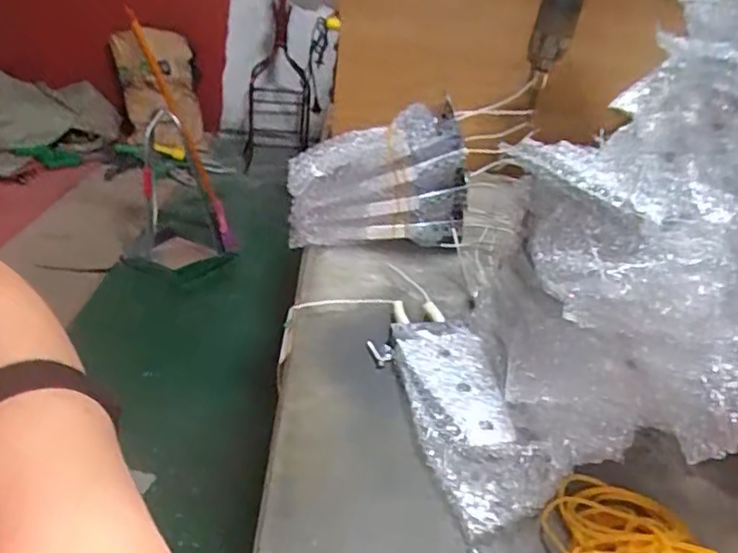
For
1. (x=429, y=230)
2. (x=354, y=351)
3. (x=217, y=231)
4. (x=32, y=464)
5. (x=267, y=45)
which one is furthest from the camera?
(x=267, y=45)

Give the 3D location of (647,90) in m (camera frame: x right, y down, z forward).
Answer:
(0.174, -0.116, 0.388)

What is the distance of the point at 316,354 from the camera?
42.9 cm

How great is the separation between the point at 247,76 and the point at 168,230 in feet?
2.757

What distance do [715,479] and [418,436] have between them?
6.85 inches

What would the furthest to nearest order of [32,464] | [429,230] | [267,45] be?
1. [267,45]
2. [429,230]
3. [32,464]

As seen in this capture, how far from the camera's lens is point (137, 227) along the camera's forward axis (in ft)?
7.135

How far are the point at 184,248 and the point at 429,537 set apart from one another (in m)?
2.039

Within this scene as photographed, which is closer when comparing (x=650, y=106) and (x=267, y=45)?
(x=650, y=106)

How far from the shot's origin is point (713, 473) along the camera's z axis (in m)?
0.362

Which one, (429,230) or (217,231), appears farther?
(217,231)

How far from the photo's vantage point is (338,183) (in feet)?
1.857

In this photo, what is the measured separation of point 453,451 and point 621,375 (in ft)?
0.329

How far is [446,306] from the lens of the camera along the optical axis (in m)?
0.508

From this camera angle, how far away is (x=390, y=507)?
323 millimetres

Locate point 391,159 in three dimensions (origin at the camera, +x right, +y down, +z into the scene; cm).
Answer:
(2.0, -10.6, 55.9)

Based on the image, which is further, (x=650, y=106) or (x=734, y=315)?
(x=650, y=106)

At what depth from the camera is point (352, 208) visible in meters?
0.583

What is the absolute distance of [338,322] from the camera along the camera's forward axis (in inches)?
18.47

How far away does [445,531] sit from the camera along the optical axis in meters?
0.309

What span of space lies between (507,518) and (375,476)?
73 millimetres

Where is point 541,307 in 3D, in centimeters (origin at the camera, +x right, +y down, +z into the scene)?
(10.7, 1.9, 38.3)

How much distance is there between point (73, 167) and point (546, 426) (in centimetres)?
258.5
